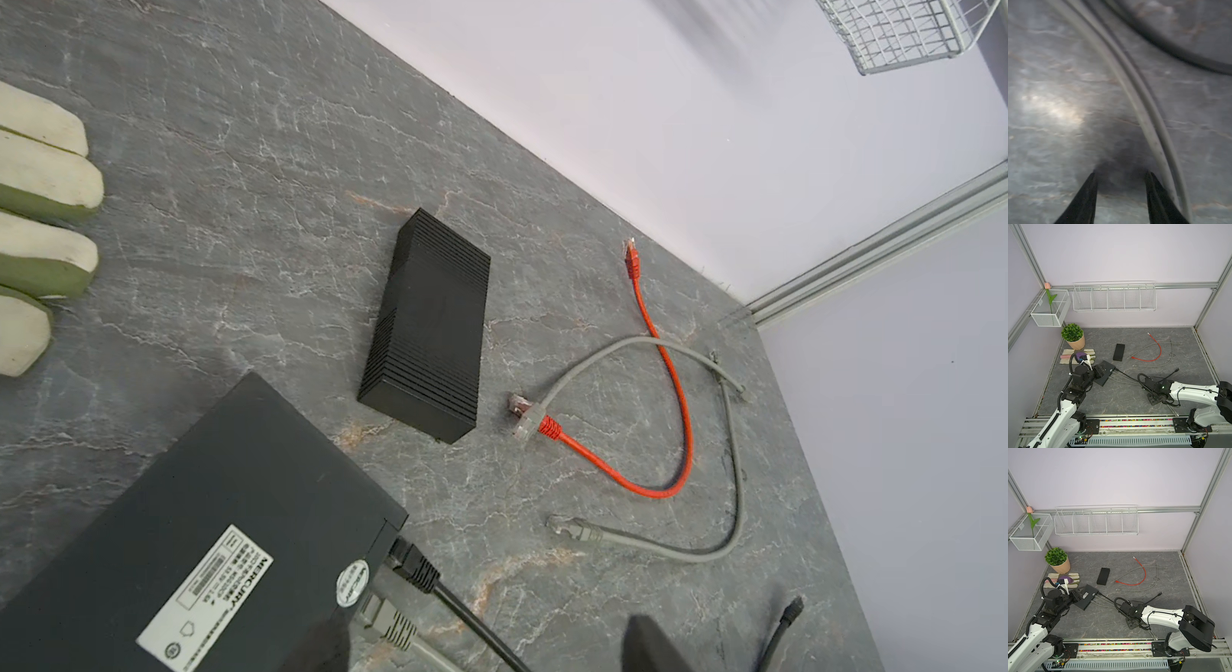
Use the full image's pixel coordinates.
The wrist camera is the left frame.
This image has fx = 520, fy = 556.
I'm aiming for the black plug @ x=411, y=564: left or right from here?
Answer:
left
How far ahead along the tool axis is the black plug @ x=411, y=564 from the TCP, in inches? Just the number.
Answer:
4.9
